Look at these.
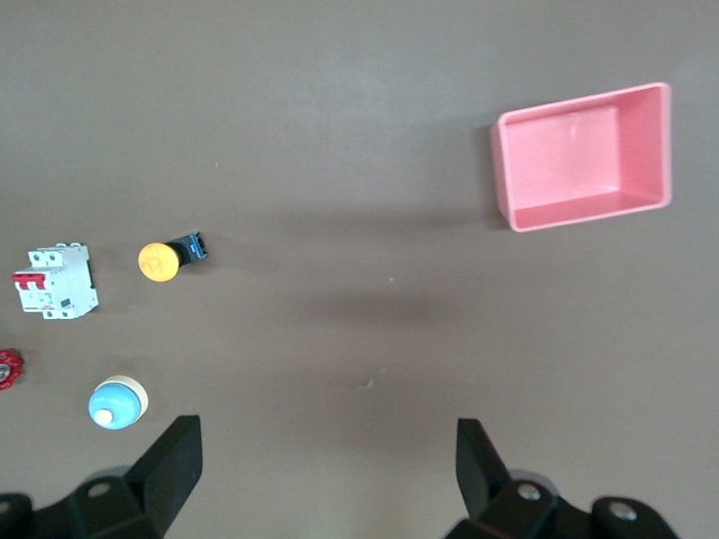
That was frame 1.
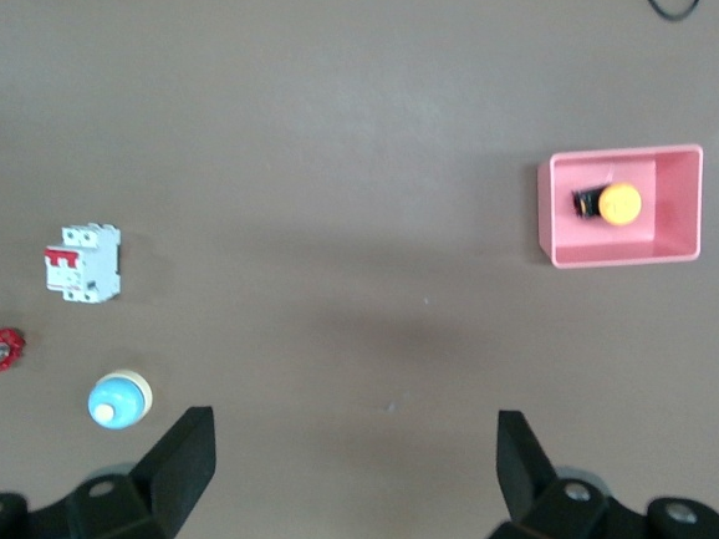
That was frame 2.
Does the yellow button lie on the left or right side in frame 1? left
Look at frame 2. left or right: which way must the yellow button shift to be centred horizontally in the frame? left
